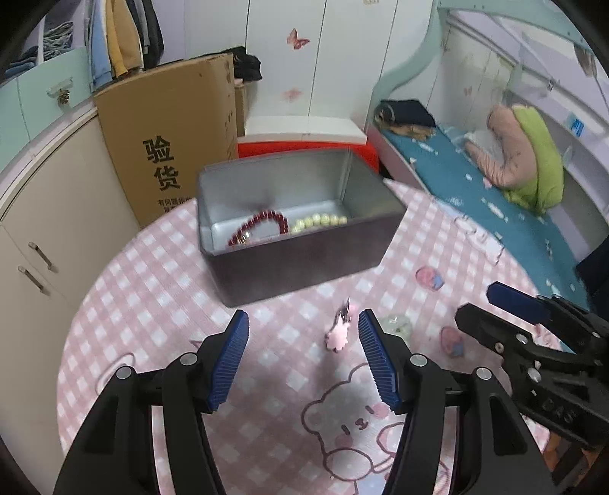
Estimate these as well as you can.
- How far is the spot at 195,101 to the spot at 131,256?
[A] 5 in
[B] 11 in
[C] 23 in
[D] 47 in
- C
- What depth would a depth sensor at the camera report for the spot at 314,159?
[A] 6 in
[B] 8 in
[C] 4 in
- B
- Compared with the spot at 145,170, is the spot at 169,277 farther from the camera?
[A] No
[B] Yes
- A
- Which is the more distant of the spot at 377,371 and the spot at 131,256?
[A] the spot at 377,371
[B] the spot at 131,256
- B
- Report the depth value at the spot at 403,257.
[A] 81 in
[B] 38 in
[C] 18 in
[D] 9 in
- D
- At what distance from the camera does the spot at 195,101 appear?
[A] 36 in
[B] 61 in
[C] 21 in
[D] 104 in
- C
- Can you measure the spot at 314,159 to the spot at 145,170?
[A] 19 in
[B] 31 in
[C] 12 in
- B
